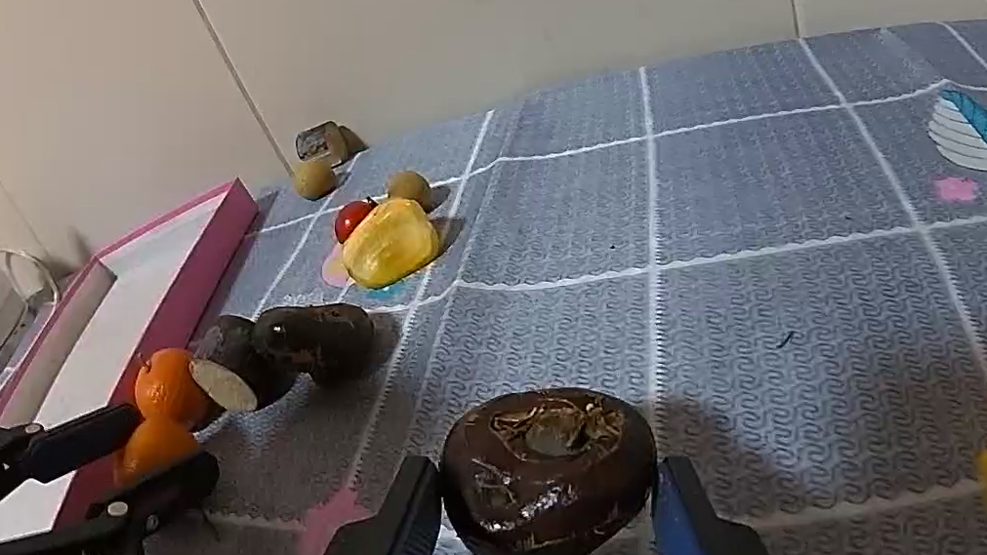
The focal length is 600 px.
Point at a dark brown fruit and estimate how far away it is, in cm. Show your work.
Position in the image: (544, 472)
Edges: (443, 492), (655, 467)
Span in the image = sqrt((655 - 443)^2 + (492 - 467)^2) = 213 px
Real span ≈ 4.2 cm
Distance from the camera = focal length * real span / span in the image = 600 * 4.2 / 213 = 11.8 cm
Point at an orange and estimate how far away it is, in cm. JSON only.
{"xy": [158, 441], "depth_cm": 19.7}
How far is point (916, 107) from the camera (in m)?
0.246
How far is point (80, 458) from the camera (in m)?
0.175
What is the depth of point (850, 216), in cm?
21.0
